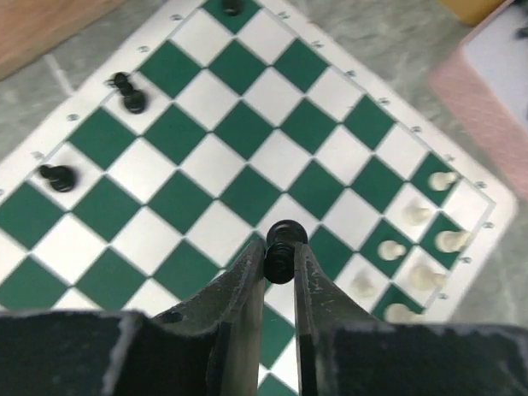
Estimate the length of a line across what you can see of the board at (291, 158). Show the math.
Actual span: about 36.5 cm
Edges: (13, 152), (477, 163)
Span in the image = sqrt((477 - 13)^2 + (163 - 152)^2) = 464 px
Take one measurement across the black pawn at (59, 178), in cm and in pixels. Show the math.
Actual span: about 2.0 cm
Edges: (45, 178), (76, 179)
Span in the image = sqrt((76 - 45)^2 + (179 - 178)^2) = 31 px
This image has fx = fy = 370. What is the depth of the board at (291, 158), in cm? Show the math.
Distance = focal length * actual span / span in the image = 370 * 36.5 / 464 = 29.1 cm
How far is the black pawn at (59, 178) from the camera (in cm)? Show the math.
Distance = focal length * actual span / span in the image = 370 * 2.0 / 31 = 23.9 cm
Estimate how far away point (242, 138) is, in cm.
28.9
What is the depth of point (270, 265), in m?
0.14
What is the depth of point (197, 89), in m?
0.29
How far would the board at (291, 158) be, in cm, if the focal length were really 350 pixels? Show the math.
Distance = focal length * actual span / span in the image = 350 * 36.5 / 464 = 27.5 cm
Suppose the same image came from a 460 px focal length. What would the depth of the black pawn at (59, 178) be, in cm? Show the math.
Distance = focal length * actual span / span in the image = 460 * 2.0 / 31 = 29.7 cm
